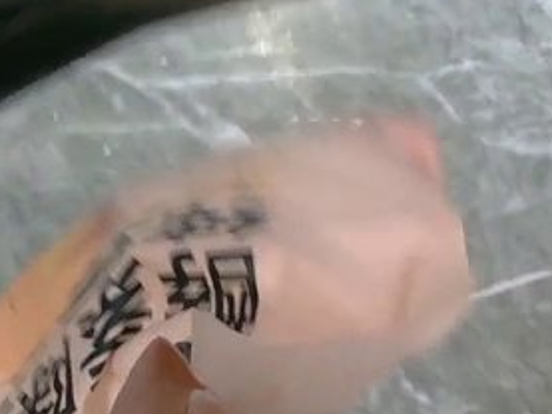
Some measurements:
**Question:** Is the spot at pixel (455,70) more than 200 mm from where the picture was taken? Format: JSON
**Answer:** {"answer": true}

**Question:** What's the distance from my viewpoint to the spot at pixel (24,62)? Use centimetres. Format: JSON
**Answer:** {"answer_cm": 9.0}

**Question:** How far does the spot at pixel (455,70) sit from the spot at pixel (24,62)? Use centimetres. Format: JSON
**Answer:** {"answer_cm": 31.5}

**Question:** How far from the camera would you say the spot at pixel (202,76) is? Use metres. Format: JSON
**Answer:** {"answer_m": 0.373}

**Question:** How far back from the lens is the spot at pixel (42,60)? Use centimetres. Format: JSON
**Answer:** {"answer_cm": 9.2}

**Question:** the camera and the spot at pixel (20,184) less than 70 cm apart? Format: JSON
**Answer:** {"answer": true}

